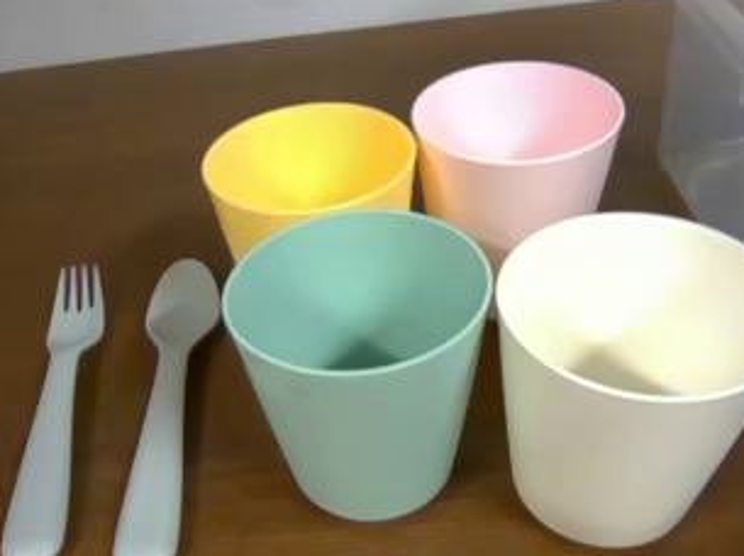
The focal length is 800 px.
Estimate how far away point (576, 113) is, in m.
0.304
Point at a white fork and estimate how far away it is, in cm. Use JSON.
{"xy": [35, 518], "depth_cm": 28.5}
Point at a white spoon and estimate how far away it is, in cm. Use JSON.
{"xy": [181, 310], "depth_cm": 35.5}
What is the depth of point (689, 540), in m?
0.254
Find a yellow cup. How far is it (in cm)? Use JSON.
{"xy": [313, 159], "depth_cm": 31.9}
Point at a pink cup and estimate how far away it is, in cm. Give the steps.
Pixel: (518, 120)
Endpoints: (425, 202), (611, 85)
Size in the image = √((611 - 425)² + (202 - 85)²) = 220 px
Real size ≈ 8.0 cm
Depth = focal length × real size / size in the image = 800 × 8.0 / 220 = 29.1 cm
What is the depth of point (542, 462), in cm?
23.1
